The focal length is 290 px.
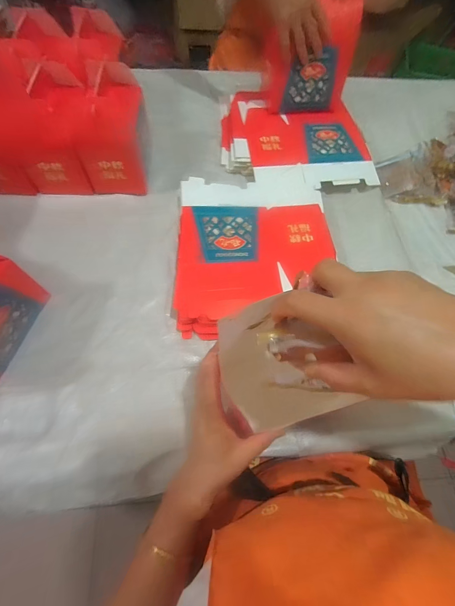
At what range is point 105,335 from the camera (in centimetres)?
47.6

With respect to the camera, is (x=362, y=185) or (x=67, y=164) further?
(x=362, y=185)

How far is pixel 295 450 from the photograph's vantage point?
42.2 cm

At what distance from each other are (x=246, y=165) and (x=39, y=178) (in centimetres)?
41.0

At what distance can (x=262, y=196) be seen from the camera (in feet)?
1.84

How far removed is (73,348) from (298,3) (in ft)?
2.29

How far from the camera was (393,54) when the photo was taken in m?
1.51

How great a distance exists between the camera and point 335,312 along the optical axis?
198 millimetres

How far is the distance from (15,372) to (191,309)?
0.29m

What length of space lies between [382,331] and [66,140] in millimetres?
564

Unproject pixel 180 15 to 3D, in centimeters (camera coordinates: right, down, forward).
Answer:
(-24.7, -151.6, 151.1)

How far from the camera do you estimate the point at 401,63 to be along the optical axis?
156.2cm

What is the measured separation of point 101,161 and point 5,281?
273 millimetres

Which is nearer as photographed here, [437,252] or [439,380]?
[439,380]

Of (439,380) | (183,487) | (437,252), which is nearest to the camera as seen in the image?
(439,380)

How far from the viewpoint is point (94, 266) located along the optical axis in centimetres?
52.6

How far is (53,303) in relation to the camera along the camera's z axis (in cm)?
49.6

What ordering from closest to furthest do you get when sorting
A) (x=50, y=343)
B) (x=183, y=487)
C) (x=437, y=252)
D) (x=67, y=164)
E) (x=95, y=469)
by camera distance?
(x=183, y=487) < (x=95, y=469) < (x=50, y=343) < (x=67, y=164) < (x=437, y=252)

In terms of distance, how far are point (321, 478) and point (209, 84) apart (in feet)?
3.02

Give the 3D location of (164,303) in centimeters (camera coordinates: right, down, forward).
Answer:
(-11.0, 0.0, 50.3)

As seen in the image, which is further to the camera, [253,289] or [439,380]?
[253,289]

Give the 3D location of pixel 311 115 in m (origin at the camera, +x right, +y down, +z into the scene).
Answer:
(0.192, -0.428, 0.657)

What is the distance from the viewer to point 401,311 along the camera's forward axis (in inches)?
7.18
